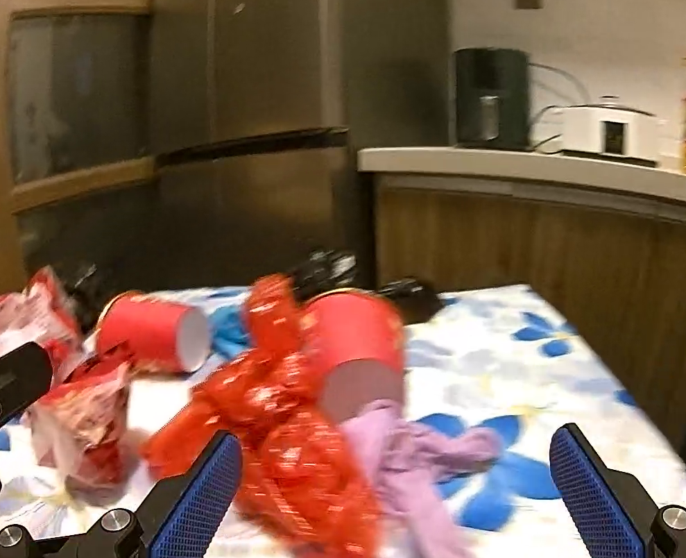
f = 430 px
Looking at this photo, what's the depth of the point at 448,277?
About 92.2 centimeters from the camera.
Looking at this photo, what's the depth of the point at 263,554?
About 16.2 centimeters from the camera.
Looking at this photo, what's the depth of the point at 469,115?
About 104.9 centimeters from the camera.
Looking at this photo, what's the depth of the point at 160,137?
About 118.9 centimeters from the camera.
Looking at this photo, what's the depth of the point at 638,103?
About 97.2 centimeters from the camera.
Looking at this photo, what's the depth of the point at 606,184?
About 65.7 centimeters from the camera.
